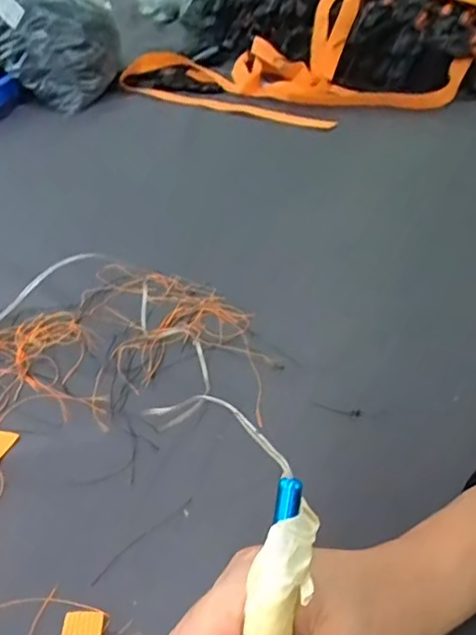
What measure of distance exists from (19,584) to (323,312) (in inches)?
34.00

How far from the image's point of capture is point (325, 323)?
1.119 metres

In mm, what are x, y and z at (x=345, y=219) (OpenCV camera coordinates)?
(157, -140, 884)

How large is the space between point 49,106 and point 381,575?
2.859ft

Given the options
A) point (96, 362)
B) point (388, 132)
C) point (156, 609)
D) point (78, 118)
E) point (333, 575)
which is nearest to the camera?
point (333, 575)

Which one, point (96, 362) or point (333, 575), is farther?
point (96, 362)

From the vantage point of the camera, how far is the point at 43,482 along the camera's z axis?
13.87 inches

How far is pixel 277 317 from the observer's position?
1136 millimetres

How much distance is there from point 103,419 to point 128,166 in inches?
26.69

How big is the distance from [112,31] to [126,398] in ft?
2.428

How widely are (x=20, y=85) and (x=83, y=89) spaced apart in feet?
0.339

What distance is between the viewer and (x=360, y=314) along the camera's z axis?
3.511 feet

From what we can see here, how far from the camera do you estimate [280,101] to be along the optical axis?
879mm

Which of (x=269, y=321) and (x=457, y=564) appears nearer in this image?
(x=457, y=564)

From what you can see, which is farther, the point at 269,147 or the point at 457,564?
the point at 269,147

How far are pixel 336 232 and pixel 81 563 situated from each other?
0.706 metres

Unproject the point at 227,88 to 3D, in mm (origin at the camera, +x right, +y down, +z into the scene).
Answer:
(-18, -352, 967)

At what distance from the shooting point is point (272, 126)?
0.841 m

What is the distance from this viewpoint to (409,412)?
0.398m

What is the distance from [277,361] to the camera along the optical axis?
43.5 cm

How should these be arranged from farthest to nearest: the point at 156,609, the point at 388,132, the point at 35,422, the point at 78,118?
the point at 78,118 → the point at 388,132 → the point at 35,422 → the point at 156,609

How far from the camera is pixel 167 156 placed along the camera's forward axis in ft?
3.117

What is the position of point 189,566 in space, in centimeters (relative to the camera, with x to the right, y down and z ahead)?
(-2.7, 14.0, 30.2)
